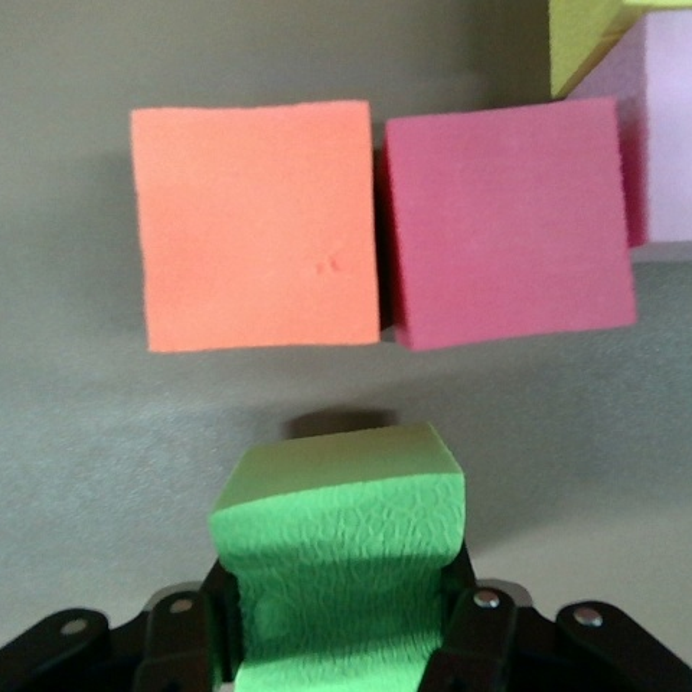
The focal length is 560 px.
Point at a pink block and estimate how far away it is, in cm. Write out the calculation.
Location: (508, 208)
Edges: (393, 235), (623, 212)
Apparent size = sqrt((623 - 393)^2 + (235 - 212)^2) = 231 px
Physical size ≈ 5.9 cm
Distance from the camera = focal length * physical size / apparent size = 560 * 5.9 / 231 = 14.3 cm
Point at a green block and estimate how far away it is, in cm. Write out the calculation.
Location: (339, 529)
Edges: (219, 558), (453, 558)
Apparent size = 453 - 219 = 234 px
Physical size ≈ 5.5 cm
Distance from the camera = focal length * physical size / apparent size = 560 * 5.5 / 234 = 13.2 cm
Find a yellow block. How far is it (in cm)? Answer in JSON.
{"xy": [586, 28], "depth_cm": 16.7}
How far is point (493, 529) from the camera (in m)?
0.206
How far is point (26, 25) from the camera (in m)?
0.192
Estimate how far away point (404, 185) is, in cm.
14.0
